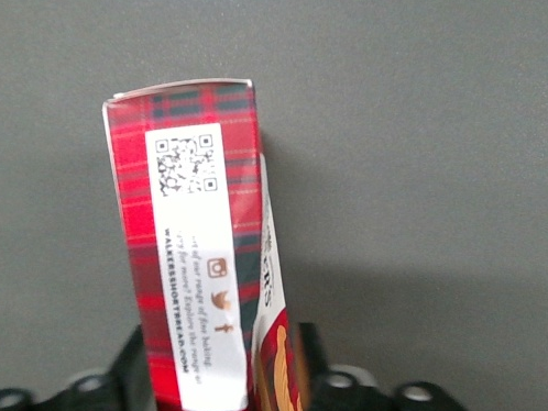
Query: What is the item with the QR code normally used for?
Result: Packaging shortbread
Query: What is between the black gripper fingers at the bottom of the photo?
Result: A red tartan box
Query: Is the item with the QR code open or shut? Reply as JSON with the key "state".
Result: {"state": "shut"}
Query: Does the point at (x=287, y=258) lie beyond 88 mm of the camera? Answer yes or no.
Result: Yes
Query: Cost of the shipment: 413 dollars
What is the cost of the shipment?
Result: 413 dollars
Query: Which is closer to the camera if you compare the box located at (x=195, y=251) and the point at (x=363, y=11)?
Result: The box located at (x=195, y=251)
